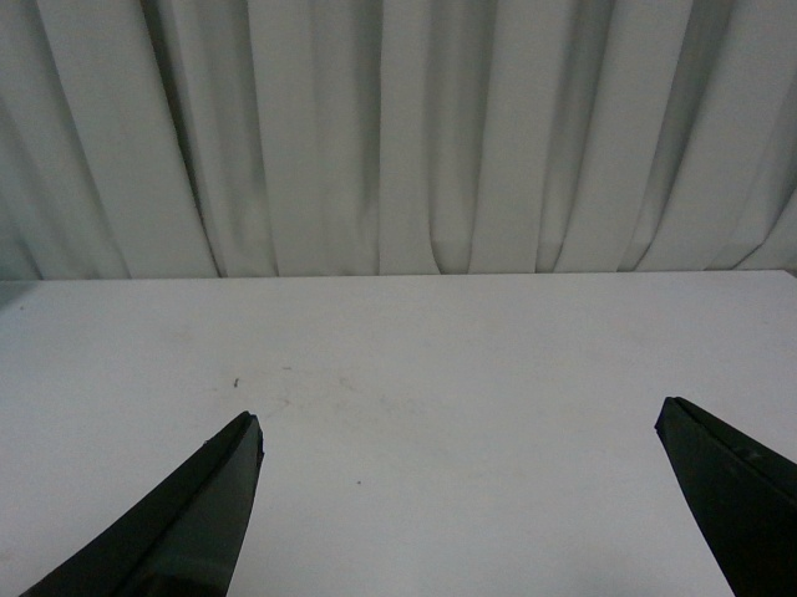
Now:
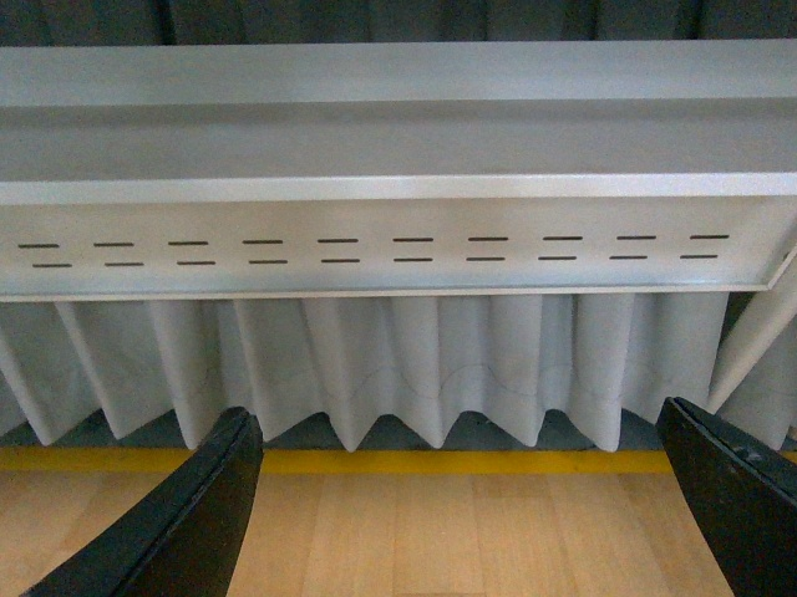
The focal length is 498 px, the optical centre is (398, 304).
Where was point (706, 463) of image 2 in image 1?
on the gripper
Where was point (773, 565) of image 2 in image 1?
on the gripper
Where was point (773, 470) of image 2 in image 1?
on the gripper
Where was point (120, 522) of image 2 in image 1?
on the gripper
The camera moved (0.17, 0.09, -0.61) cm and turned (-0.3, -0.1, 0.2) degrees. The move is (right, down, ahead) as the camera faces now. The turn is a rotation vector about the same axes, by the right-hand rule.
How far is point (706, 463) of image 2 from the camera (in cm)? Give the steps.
Match in image 1: it moves with the camera, so can't triangulate
Estimated depth ≈ 8.4 cm
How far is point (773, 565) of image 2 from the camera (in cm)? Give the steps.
Match in image 1: it moves with the camera, so can't triangulate
Estimated depth ≈ 7.2 cm
